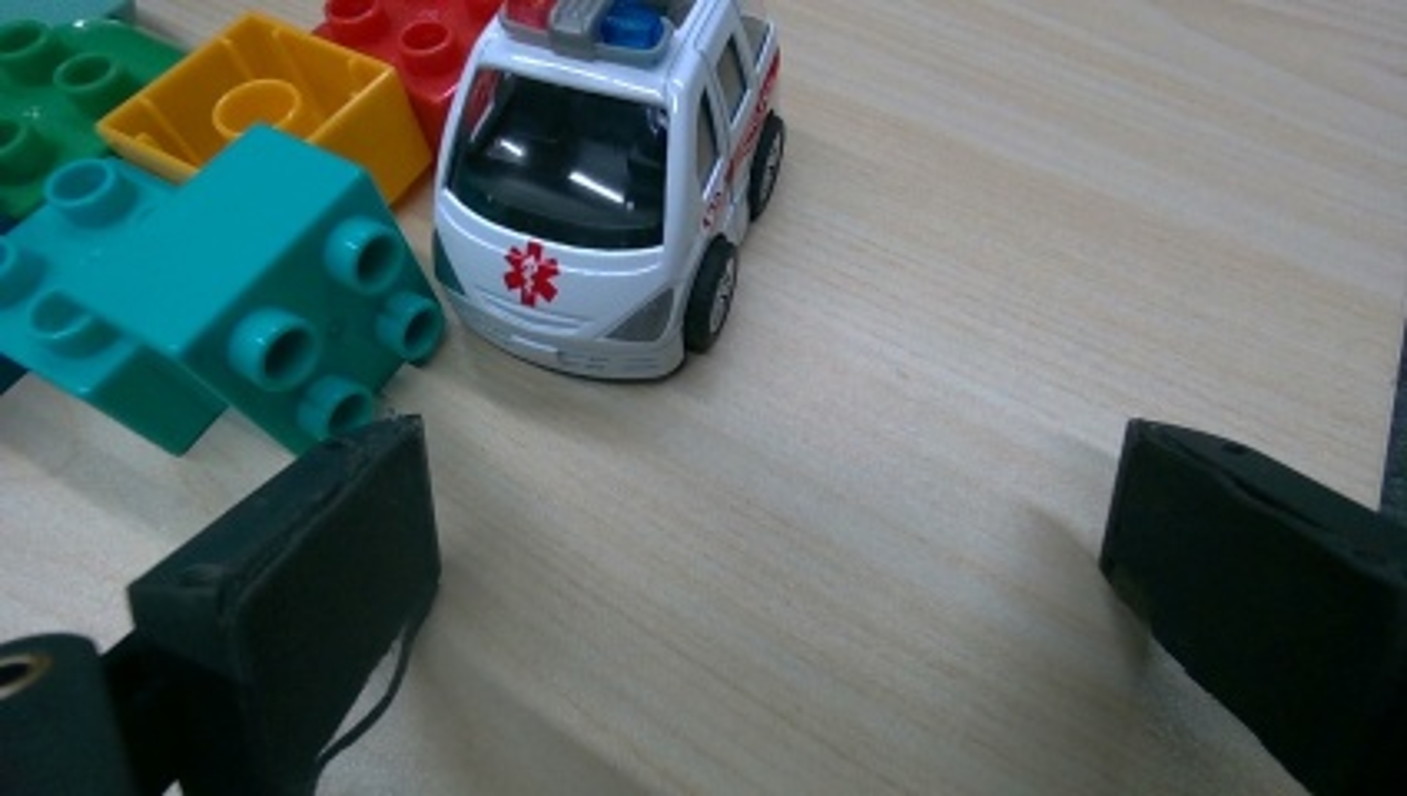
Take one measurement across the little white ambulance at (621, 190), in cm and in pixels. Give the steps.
Physical size ≈ 5.4 cm
Opposite edges: (436, 190), (771, 190)
Apparent size = 771 - 436 = 335 px
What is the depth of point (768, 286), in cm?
12.0
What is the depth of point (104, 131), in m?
0.11
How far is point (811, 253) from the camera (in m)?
0.12
